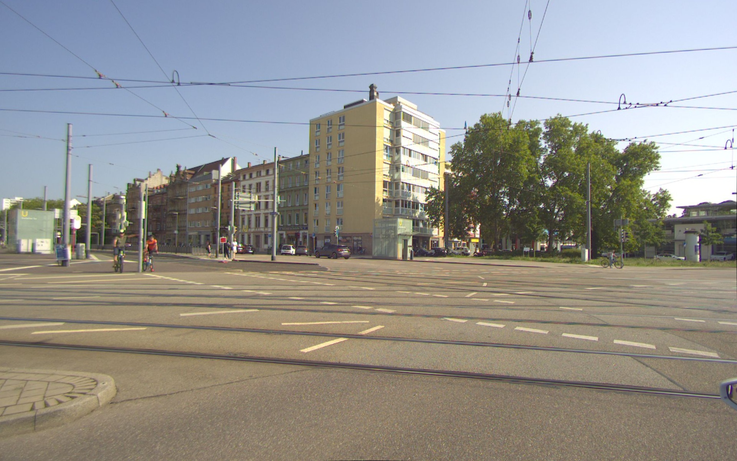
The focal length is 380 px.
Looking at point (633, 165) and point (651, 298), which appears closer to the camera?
point (651, 298)

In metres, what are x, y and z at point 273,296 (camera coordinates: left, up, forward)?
(2.54, -1.58, 9.82)

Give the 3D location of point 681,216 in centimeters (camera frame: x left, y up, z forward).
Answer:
(-5651, 297, 6889)

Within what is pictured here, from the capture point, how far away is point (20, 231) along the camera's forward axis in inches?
1457

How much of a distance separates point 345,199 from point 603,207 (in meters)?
37.2

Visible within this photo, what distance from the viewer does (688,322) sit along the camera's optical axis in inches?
287

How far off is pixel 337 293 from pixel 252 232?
7148cm

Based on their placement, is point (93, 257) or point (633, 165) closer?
point (93, 257)

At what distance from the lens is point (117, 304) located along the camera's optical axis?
8.20 meters

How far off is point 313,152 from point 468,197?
27732 millimetres

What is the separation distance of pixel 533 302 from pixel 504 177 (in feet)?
142

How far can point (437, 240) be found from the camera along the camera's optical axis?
70958 millimetres

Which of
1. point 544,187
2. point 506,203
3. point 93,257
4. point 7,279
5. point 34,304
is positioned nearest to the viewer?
point 34,304

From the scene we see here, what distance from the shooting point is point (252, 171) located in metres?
78.8

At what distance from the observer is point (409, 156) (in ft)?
203

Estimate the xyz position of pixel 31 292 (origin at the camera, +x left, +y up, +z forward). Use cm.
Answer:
(884, -148, 982)

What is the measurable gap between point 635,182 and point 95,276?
64.3m

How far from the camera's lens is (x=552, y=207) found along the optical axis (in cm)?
5226

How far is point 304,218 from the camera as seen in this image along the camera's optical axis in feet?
221

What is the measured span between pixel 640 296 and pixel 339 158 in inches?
2145

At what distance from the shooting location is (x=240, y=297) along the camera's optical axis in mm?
9602

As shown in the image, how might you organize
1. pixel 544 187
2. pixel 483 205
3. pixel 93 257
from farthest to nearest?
pixel 544 187 > pixel 483 205 > pixel 93 257

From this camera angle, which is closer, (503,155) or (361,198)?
(503,155)
